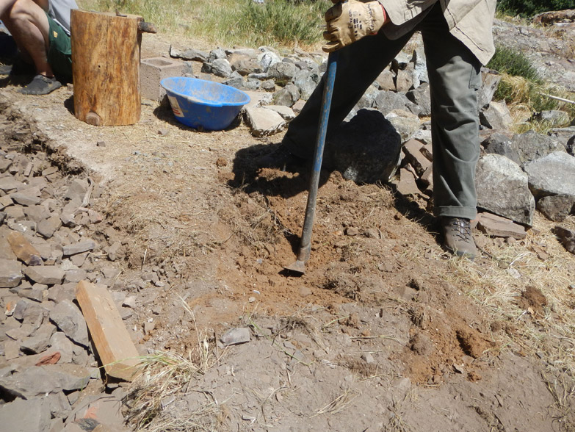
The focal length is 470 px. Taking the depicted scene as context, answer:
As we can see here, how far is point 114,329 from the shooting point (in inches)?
87.0

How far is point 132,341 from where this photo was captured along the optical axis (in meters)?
2.23

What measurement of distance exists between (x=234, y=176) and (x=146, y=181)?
595 millimetres

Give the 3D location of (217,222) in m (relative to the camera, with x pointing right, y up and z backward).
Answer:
(-0.43, -0.04, -2.87)

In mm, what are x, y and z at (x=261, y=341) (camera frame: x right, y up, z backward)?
(-121, -573, -2166)

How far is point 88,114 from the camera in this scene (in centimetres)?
387

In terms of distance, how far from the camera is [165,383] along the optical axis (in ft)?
6.39

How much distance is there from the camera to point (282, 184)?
321 centimetres

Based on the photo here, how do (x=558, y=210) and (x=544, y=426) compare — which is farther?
(x=558, y=210)

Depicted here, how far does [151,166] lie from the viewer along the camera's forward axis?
131 inches

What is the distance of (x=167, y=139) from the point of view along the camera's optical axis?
12.6 ft

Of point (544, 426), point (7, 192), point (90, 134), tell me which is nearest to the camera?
point (544, 426)

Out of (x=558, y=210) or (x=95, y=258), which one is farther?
(x=558, y=210)

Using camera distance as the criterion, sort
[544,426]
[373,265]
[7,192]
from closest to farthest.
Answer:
[544,426]
[373,265]
[7,192]

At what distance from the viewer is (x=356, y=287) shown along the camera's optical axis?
2.48m

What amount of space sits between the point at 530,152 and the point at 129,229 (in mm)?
3362

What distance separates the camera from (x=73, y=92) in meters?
4.00

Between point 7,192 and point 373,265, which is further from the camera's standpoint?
point 7,192

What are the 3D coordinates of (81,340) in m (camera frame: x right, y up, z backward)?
(-0.97, -0.58, -2.22)

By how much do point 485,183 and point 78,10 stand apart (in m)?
3.35

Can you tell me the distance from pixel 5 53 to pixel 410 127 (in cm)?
414

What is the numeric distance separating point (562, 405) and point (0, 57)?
5.52 m

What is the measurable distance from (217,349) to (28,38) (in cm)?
360
